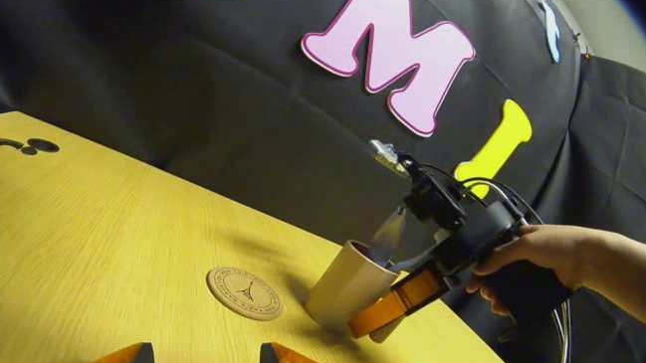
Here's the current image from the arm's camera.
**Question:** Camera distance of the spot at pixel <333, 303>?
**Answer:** The depth is 346 millimeters.

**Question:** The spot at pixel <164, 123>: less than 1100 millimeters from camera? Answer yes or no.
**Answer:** Yes.

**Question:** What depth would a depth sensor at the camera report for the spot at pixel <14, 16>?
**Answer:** The depth is 280 millimeters.

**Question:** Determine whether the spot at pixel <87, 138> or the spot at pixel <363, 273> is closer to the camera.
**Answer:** It looks like the spot at pixel <363, 273> is nearer.

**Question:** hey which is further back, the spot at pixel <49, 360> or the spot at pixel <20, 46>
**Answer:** the spot at pixel <20, 46>

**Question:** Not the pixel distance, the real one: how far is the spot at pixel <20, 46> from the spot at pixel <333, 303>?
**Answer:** Close to 679 millimeters.

